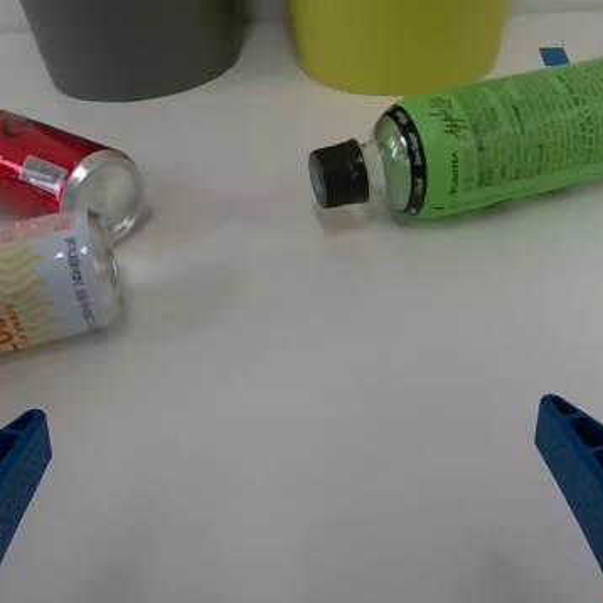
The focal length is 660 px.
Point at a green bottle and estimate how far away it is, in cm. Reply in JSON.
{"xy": [548, 130], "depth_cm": 31.6}
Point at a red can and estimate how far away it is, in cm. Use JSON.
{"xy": [27, 167], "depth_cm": 33.4}
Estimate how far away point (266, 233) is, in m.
0.349
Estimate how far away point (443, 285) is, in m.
0.306
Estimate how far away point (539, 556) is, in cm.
20.2
